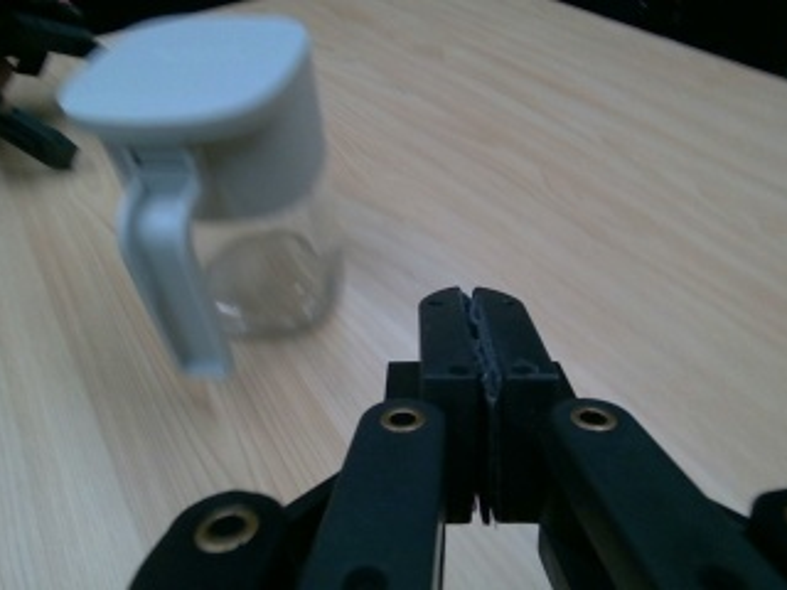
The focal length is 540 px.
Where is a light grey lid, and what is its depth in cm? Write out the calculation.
Pixel: (185, 82)
Opposite edges: (70, 79), (288, 79)
Apparent size = 288 - 70 = 218 px
Real size: about 7.1 cm
Distance = focal length * real size / apparent size = 540 * 7.1 / 218 = 17.6 cm
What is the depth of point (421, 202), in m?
0.31
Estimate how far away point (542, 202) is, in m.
0.31
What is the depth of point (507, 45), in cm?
46.9
